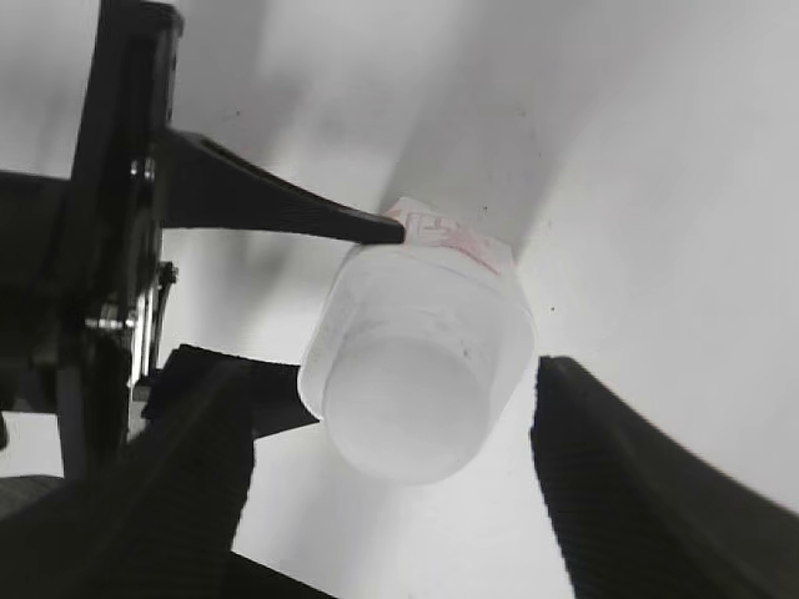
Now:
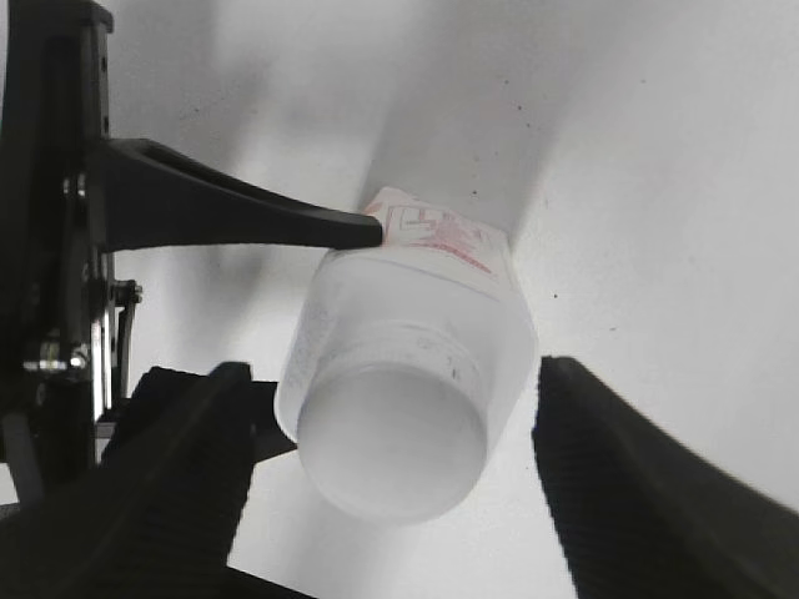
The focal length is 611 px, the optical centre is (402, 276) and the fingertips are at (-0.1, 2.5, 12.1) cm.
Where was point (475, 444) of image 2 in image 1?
[479, 414]
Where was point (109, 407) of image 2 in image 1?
[145, 374]
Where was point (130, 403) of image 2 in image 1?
[162, 373]
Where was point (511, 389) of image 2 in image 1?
[512, 375]
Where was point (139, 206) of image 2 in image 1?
[196, 189]
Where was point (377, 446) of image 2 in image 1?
[393, 411]
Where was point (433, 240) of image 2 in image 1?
[449, 242]
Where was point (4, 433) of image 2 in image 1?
[58, 384]
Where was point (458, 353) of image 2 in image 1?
[469, 338]
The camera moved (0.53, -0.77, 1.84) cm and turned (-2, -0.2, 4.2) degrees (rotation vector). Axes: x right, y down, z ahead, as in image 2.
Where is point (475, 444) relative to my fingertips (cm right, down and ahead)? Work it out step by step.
Same point in image 1: (479, 414)
Lens distortion: small
With the camera's turn undone = (479, 414) rotated by (2, 0.2, -4.2) degrees = (490, 386)
Disparity in y = 386 − 444 = -58 px
Pixels from centre = 386 − 276 = 110 px
Depth = (focal length × move down − pixels from centre × move ahead) ÷ disparity = (611 × (-0.77) − 110 × 1.84) ÷ (-58) = (-470.47 − 202.4) ÷ (-58) = -672.87 ÷ (-58) = 11.6 cm
Right of the camera = (x − centre x) × depth ÷ focal length = (475 − 402) × 11.6 ÷ 611 = 1.4 cm
Down from the camera = (y − centre y) × depth ÷ focal length = (444 − 276) × 11.6 ÷ 611 = 3.2 cm
From the fingertips = (right, down, depth) − fingertips = (1.4, 3.2, 11.6) − (-0.1, 2.5, 12.1) = (1.5, 0.7, -0.5) cm
If I closed now, would that point be between the fingertips? yes
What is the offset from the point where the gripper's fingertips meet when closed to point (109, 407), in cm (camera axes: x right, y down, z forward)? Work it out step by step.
Same point in image 1: (145, 374)
Lens distortion: small
With the camera's turn undone = (145, 374) rotated by (2, 0.2, -4.2) degrees = (156, 370)
Disparity in x = 156 − 109 = 47 px
Pixels from centre = 156 − 402 = -246 px
Depth = (focal length × move right − pixels from centre × move ahead) ÷ disparity = (611 × 0.53 − (-246) × 1.84) ÷ 47 = (323.83 − (-452.64)) ÷ 47 = 776.47 ÷ 47 = 16.5 cm
Right of the camera = (x − centre x) × depth ÷ focal length = (109 − 402) × 16.5 ÷ 611 = -7.9 cm
Down from the camera = (y − centre y) × depth ÷ focal length = (407 − 276) × 16.5 ÷ 611 = 3.5 cm
From the fingertips = (right, down, depth) − fingertips = (-7.9, 3.5, 16.5) − (-0.1, 2.5, 12.1) = (-7.8, 1.0, 4.4) cm
If I closed now, would that point be between the fingertips? no
